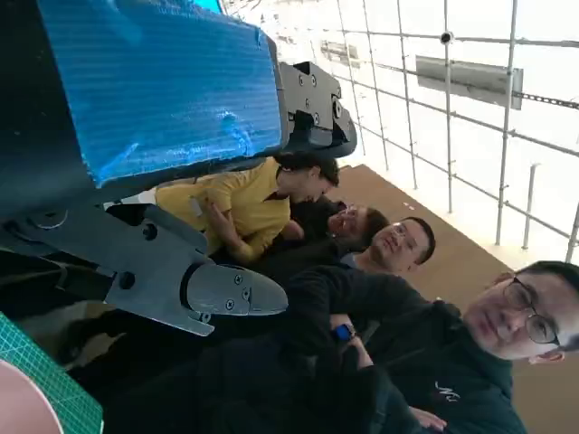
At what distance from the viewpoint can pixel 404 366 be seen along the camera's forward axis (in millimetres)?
670

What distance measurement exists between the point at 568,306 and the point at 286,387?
19.16 inches

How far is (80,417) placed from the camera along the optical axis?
0.498 metres

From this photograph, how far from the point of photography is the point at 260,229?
1.311 m

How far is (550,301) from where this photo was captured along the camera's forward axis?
588mm

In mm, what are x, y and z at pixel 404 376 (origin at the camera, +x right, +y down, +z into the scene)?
(216, 291, 653)

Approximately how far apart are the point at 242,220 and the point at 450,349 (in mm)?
819

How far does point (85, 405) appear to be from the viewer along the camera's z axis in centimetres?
51.9

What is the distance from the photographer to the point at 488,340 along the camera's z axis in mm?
638

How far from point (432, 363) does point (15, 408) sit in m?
0.629

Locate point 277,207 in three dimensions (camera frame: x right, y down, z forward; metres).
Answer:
(-0.041, -0.044, 1.317)

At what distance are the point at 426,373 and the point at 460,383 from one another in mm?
58

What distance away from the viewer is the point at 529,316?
1.962 feet

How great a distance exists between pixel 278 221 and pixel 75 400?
2.938 ft

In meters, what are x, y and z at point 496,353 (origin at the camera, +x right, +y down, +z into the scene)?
(0.375, 0.242, 0.634)

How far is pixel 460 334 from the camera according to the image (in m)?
0.679

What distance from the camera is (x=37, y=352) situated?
46.6 cm

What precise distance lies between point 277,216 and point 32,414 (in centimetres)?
104.4
